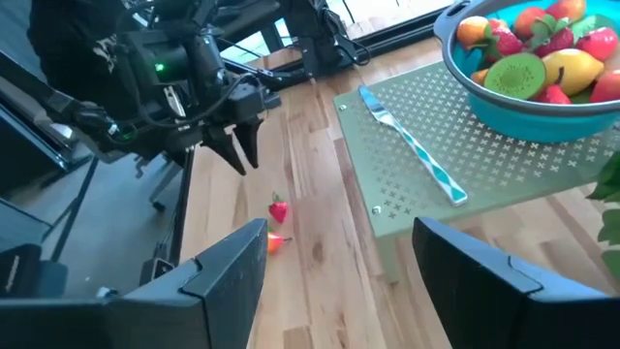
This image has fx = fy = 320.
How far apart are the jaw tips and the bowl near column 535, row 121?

approx. 0.258 metres

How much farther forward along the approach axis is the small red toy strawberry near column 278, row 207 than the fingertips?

approx. 0.377 metres

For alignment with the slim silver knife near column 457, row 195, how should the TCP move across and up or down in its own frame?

0.124 metres to the right, then 0.068 metres down

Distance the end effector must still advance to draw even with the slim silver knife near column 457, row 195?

approx. 0.177 metres

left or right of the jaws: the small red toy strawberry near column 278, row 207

left

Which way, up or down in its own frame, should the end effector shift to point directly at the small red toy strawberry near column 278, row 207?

down

